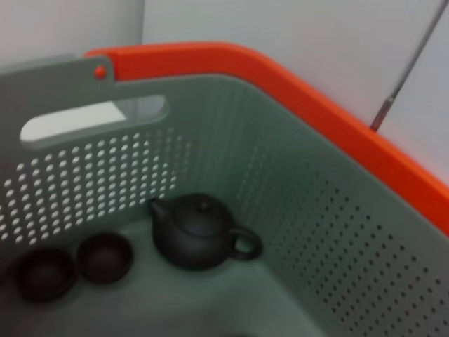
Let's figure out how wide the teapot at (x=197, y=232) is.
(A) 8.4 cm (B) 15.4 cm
(A)
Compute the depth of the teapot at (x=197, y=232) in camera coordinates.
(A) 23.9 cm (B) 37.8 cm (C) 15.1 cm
(B)
